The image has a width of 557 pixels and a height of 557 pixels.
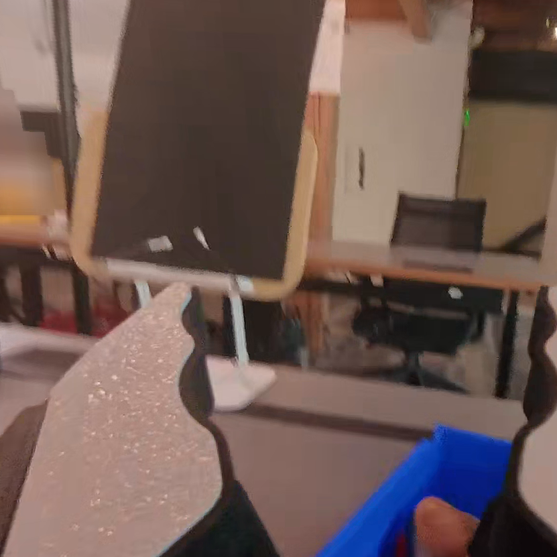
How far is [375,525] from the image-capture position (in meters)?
0.325

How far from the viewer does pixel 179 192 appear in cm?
77.0

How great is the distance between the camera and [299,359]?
2865 mm

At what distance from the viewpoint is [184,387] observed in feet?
0.313
